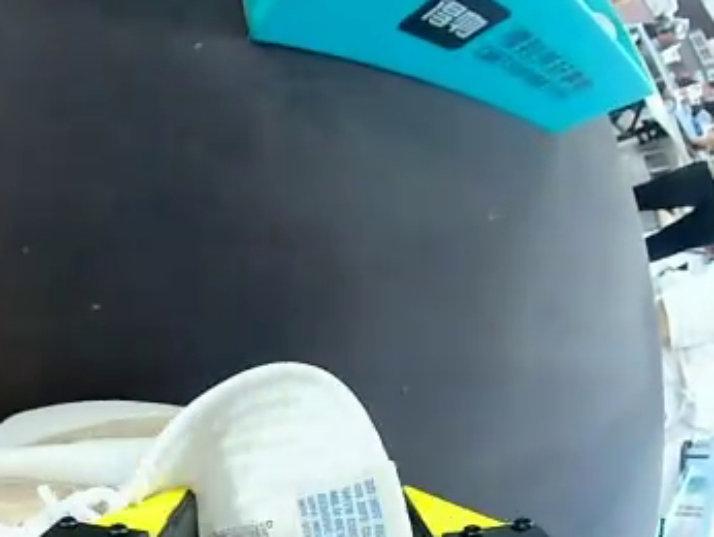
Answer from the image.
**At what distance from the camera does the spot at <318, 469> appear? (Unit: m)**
0.099 meters

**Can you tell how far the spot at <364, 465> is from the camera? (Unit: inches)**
3.8 inches

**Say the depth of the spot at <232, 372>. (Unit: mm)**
181 millimeters

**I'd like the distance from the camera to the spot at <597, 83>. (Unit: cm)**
32.6 centimeters

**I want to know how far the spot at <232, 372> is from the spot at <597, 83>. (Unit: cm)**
37.9 centimeters

